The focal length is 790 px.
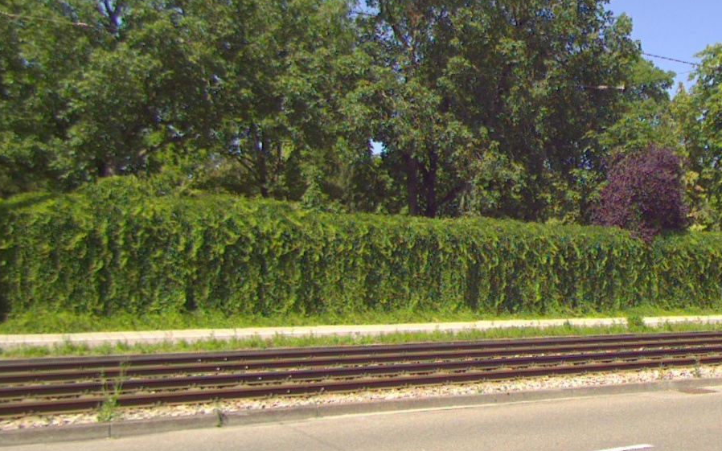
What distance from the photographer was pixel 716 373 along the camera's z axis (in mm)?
10657

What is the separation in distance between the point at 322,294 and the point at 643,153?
12.9 m

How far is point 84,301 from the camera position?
64.2 ft

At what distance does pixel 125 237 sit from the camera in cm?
2001

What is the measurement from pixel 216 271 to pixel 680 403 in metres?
14.2

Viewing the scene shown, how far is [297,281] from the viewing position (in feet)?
70.5

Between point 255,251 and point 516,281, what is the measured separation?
8.04 metres

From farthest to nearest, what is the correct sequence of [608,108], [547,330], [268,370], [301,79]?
[608,108] > [301,79] > [547,330] > [268,370]

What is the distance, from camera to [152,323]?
19.1 m

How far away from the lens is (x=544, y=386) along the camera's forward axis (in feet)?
31.9

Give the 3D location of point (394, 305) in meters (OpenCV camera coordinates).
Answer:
(0.96, 2.12, 22.23)

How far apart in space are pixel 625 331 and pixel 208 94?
17.0 meters

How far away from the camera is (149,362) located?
12.8 metres

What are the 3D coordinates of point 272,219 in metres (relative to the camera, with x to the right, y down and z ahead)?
(-2.18, -0.13, 21.28)

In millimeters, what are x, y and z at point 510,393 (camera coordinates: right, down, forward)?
(1814, 1965, 9410)

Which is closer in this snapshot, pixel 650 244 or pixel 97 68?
pixel 97 68

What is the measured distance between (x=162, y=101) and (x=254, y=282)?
44.6 ft

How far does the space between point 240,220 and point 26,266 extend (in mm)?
4716

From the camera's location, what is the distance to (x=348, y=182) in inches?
1939

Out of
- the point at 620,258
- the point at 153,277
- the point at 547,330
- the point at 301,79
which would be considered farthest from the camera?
the point at 301,79

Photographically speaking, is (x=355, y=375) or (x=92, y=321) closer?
(x=355, y=375)

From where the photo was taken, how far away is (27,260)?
1924 centimetres

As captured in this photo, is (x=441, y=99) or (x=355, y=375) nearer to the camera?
(x=355, y=375)
